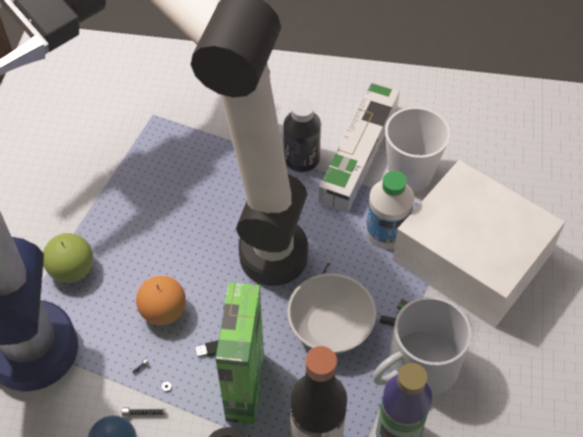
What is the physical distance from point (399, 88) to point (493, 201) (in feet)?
0.964

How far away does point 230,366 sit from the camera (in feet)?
3.187

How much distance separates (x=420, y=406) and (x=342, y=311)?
8.99 inches

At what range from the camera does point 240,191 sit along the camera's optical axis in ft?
4.242

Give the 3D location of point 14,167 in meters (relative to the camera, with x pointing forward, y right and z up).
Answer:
(1.320, -0.397, 0.074)

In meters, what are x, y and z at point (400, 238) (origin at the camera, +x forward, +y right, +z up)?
(1.177, 0.139, -0.026)

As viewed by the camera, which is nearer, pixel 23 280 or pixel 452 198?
pixel 23 280

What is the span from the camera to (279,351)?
115.4cm

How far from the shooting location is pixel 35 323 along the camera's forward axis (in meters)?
1.003

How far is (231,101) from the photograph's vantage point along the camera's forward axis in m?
0.948

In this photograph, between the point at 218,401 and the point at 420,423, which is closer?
the point at 420,423

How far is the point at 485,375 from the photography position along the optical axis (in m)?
1.137

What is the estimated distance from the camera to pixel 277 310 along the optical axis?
1.186 m

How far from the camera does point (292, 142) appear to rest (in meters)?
1.261

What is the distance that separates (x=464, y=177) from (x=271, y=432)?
16.25 inches

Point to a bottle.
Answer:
(404, 403)

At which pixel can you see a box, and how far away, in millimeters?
[358,148], 1286 millimeters

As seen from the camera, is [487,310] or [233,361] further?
[487,310]

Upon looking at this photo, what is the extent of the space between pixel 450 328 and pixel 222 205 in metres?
0.361
